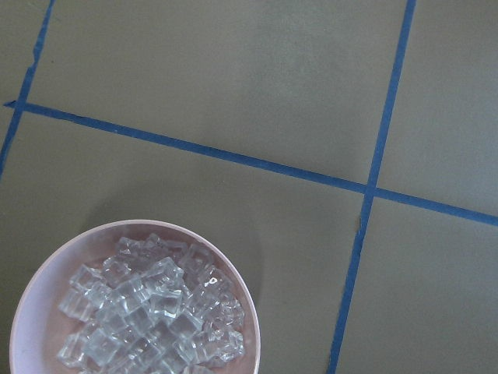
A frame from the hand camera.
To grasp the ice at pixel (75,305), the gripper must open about 1.2 inches.
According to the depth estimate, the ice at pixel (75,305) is 13.3 inches from the camera.
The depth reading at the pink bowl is 12.6 inches.
